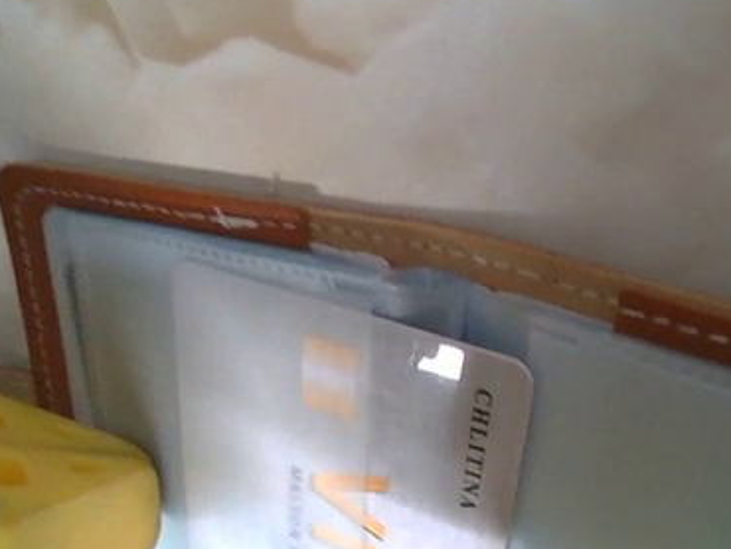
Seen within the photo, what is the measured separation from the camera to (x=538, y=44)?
0.087m

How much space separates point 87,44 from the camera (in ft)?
0.380

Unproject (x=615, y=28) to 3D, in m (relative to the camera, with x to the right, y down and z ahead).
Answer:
(0.027, -0.026, 0.082)

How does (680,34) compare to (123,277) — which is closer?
(680,34)

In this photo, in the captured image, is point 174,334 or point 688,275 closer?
point 688,275

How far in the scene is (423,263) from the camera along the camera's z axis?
0.329 ft

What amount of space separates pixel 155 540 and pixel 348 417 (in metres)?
0.046

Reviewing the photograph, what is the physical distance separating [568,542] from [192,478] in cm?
6.2

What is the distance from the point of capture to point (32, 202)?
0.127m

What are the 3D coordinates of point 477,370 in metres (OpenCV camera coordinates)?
(0.014, 0.012, 0.099)

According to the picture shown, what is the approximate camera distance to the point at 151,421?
5.16 inches

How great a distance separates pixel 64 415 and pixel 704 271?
11.1 centimetres

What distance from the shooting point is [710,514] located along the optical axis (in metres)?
0.091

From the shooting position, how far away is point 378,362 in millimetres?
105

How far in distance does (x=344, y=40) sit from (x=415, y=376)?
4.4cm

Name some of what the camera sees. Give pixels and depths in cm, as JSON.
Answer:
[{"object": "whitish credit card", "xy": [368, 461], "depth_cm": 11.0}]

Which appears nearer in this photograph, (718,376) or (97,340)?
(718,376)

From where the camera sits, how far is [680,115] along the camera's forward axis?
82mm
